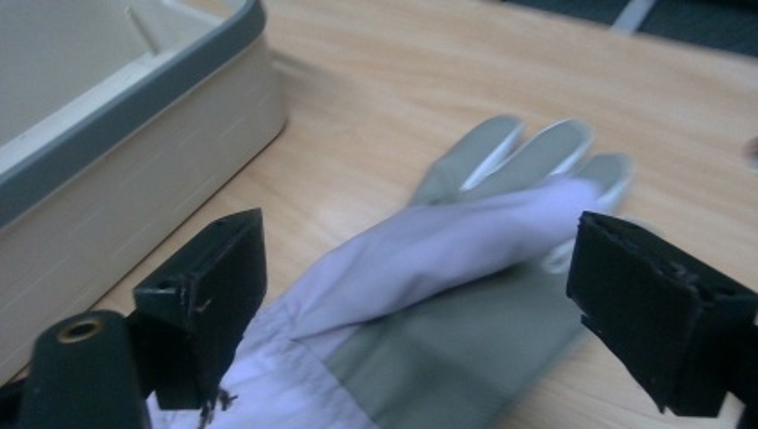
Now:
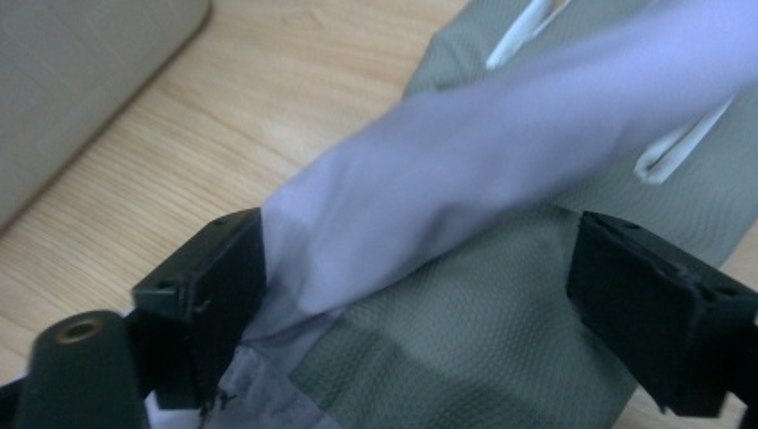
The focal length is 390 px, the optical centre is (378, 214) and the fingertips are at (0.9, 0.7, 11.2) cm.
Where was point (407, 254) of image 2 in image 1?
[396, 298]
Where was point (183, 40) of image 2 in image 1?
[267, 142]
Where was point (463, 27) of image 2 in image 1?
[452, 160]
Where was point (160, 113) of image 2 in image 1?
[247, 191]
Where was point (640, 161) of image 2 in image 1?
[547, 259]
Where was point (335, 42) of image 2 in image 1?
[369, 153]
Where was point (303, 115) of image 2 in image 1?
[342, 203]
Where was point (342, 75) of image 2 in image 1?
[371, 178]
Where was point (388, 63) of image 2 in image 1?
[403, 172]
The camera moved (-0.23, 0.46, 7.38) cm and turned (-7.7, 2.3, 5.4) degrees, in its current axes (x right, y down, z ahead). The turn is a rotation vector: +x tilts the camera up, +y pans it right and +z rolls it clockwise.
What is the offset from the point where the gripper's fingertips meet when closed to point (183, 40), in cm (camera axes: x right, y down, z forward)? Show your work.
Match in image 1: (267, 142)
Lens distortion: small
Without the rotation = (267, 142) rotated by (7.7, -2.3, -5.4) degrees = (237, 97)
Parallax in y = 97 - 40 = 57 px
Pixels from centre = 97 - 214 = -117 px
Depth = (focal length * move down - pixels from centre * move ahead) / parallax = (390 * 0.46 - (-117) * 7.38) / 57 = (179.4 - (-863.46)) / 57 = 1042.86 / 57 = 18.3 cm
Right of the camera = (x - centre x) * depth / focal length = (183 - 378) * 18.3 / 390 = -9.2 cm
Down from the camera = (y - centre y) * depth / focal length = (40 - 214) * 18.3 / 390 = -8.2 cm
Offset = (right, down, depth) - fingertips = (-9.2, -8.2, 18.3) - (0.9, 0.7, 11.2) = (-10.1, -8.9, 7.1) cm
Is that point where the fingertips would close? no
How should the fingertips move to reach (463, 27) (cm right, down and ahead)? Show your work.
Match in image 1: (452, 160)
Lens distortion: small
Without the rotation = (452, 160) rotated by (7.7, -2.3, -5.4) degrees = (430, 100)
Parallax in y = 100 - 27 = 73 px
Pixels from centre = 100 - 214 = -114 px
Depth = (focal length * move down - pixels from centre * move ahead) / parallax = (390 * 0.46 - (-114) * 7.38) / 73 = (179.4 - (-841.32)) / 73 = 1020.72 / 73 = 14.0 cm
Right of the camera = (x - centre x) * depth / focal length = (463 - 378) * 14.0 / 390 = 3.1 cm
Down from the camera = (y - centre y) * depth / focal length = (27 - 214) * 14.0 / 390 = -6.7 cm
Offset = (right, down, depth) - fingertips = (3.1, -6.7, 14.0) - (0.9, 0.7, 11.2) = (2.2, -7.4, 2.8) cm
Is that point where the fingertips would close? no
